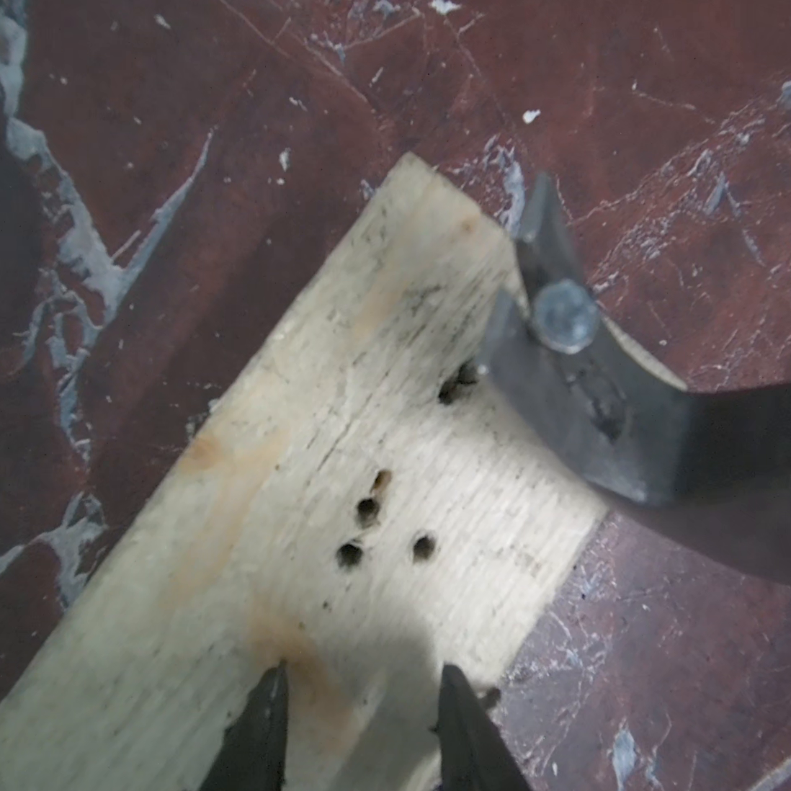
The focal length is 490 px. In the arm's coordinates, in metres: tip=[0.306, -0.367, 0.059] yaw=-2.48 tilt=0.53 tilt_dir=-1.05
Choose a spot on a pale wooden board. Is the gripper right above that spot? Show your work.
Pale wooden board: pixel (271, 504)
Going straight down, the gripper lands at: (360, 672)
Error right in the picture ≈ -0.018 m
Error up in the picture ≈ 0.032 m
Picture right, in the arm's axes = (cos(yaw), sin(yaw)) = (cos(-2.48), sin(-2.48)) = (-0.789, -0.614)
Picture up, in the arm's axes = (-sin(yaw), cos(yaw)) = (0.614, -0.789)
Move = error right × picture right + error up × picture up = -0.018 × (-0.789, -0.614) + 0.032 × (0.614, -0.789) = (0.034, -0.014) m
New position = tip + move = (0.306, -0.367) + (0.034, -0.014) = (0.340, -0.381) m
Distance to move = √(0.034² + (-0.014)²) = 0.037 m
Lined up (within 0.02 m)? 0.037 ≥ 0.02, so no
